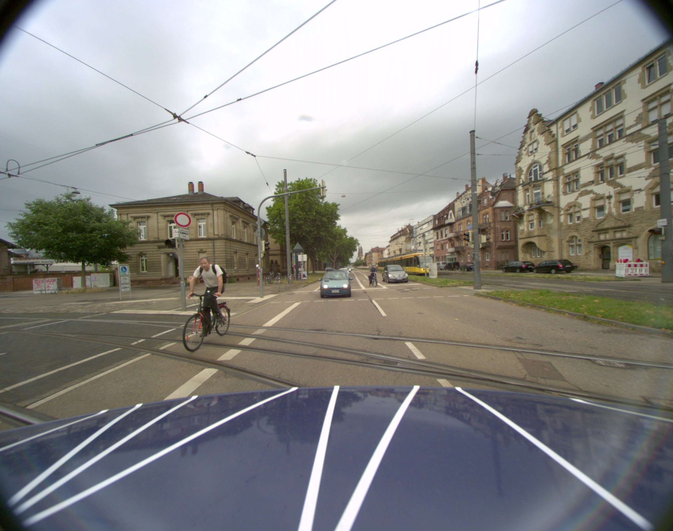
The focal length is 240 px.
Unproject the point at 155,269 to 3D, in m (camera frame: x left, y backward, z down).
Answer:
(21.35, -27.74, 0.16)

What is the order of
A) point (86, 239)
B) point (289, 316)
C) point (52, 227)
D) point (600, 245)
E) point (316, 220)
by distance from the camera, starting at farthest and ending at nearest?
point (316, 220), point (600, 245), point (86, 239), point (52, 227), point (289, 316)

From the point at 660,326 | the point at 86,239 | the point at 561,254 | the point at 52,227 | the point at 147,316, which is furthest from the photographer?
the point at 561,254

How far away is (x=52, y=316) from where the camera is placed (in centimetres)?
1051

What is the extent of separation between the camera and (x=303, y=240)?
40.0m

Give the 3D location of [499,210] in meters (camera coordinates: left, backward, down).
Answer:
(-28.10, -41.00, -10.05)

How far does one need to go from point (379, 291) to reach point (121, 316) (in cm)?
1309

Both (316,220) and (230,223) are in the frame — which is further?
(316,220)

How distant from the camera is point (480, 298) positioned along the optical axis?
10326mm

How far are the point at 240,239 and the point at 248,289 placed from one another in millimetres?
13890

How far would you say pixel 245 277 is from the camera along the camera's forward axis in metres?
32.2

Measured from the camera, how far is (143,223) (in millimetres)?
30413

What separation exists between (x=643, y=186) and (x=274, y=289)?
33320mm

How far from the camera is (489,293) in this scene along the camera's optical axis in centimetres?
1186

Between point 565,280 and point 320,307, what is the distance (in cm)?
1770

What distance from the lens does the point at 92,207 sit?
22.4 m

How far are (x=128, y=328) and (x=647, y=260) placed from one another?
120ft

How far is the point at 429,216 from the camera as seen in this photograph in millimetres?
73272

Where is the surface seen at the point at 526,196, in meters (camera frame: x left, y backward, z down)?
(-26.04, -32.57, -9.88)

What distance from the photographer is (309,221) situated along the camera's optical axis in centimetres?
3684

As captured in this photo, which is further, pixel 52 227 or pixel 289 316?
pixel 52 227

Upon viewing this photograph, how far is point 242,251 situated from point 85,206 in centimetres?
1479

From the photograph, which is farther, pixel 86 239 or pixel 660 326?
pixel 86 239
